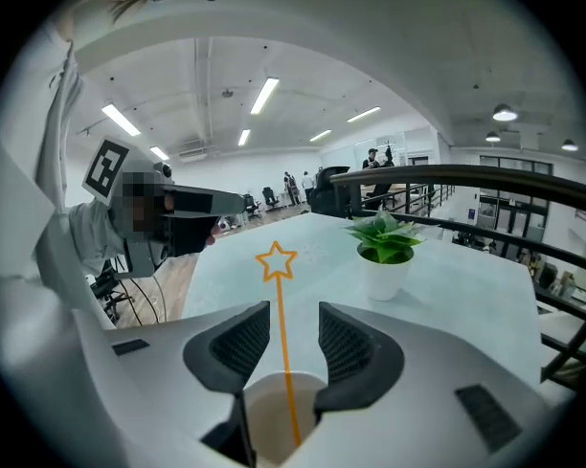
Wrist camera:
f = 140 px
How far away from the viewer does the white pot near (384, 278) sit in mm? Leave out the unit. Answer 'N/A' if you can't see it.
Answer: 218
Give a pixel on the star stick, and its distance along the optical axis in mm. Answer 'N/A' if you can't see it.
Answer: (282, 348), 198 millimeters
